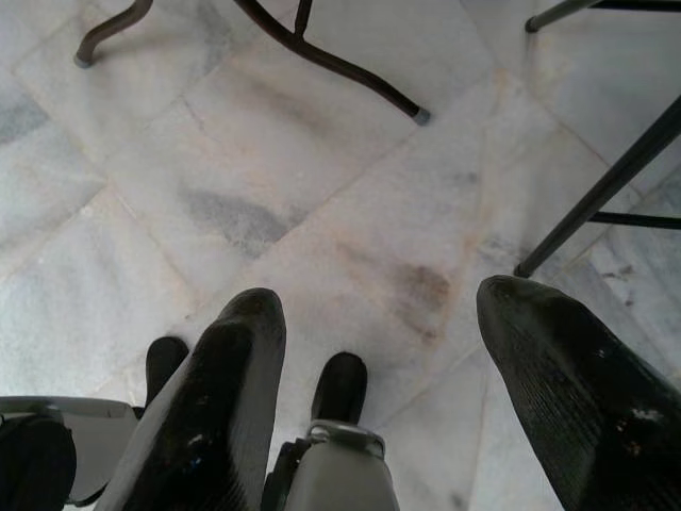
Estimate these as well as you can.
### Need to know the nearer one: the point at column 549, row 391 or the point at column 180, row 142.
The point at column 549, row 391

### What distance is the point at column 42, row 299 from the camera at? Report lengths in cm.
70.8 cm

### Estimate the distance between the camera and the point at column 18, row 367. Report lengths in cm.
69.0 cm

### Depth to the point at column 293, row 205, please. Report lengths in cm.
70.2 cm

